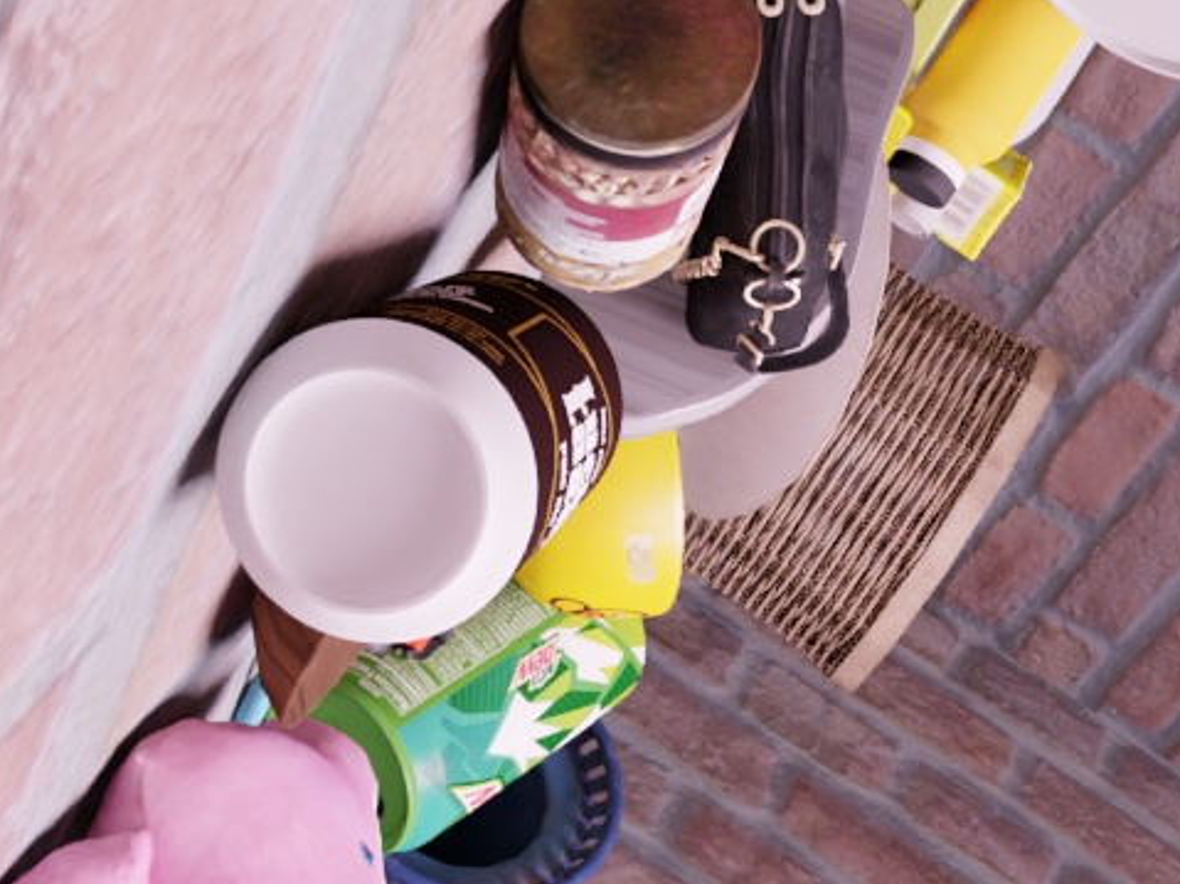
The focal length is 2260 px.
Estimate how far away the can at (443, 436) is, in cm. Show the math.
Opposite edges: (216, 449), (615, 446)
Actual size ≈ 9.6 cm
Apparent size = √((615 - 216)² + (449 - 446)²) = 399 px
Distance = focal length · actual size / apparent size = 2260 · 9.6 / 399 = 54.4 cm
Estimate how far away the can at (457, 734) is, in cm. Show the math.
Opposite edges: (378, 805), (644, 621)
Actual size ≈ 12.8 cm
Apparent size = √((644 - 378)² + (805 - 621)²) = 323 px
Distance = focal length · actual size / apparent size = 2260 · 12.8 / 323 = 89.6 cm
